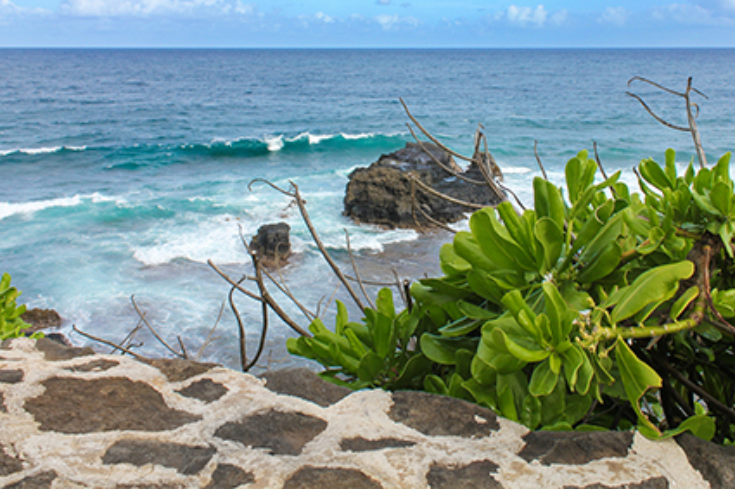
The real-world length of the grey stone located at <102, 406> comes to approximately 27.2 cm.
Measured point to point, the grey stone located at <102, 406> and the green leaf located at <651, 289> are 85.3 cm apart.
